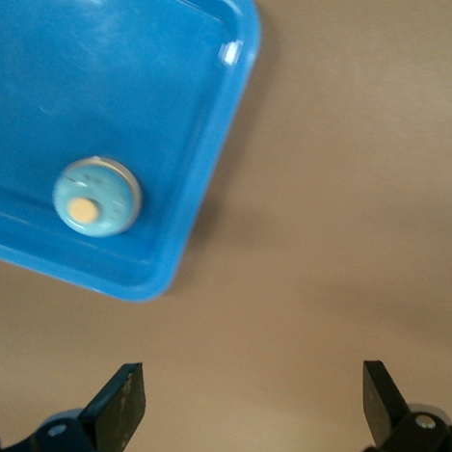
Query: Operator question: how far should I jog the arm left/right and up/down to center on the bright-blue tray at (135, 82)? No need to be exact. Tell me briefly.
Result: Shift it 10 centimeters to the left and 16 centimeters up.
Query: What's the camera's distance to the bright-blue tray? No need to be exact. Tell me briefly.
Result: Looks like 29 centimeters.
